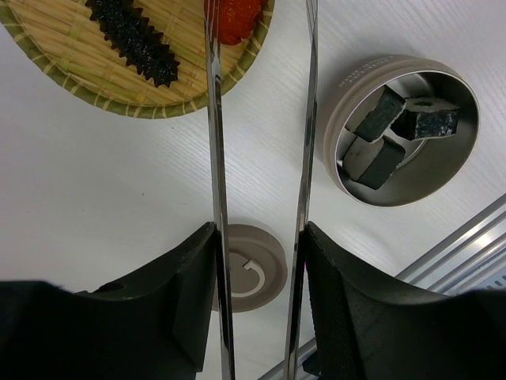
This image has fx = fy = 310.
<question>In this image, how far are the gripper's fingertips from the round woven plate at 79,71?</question>
<answer>17.8 cm</answer>
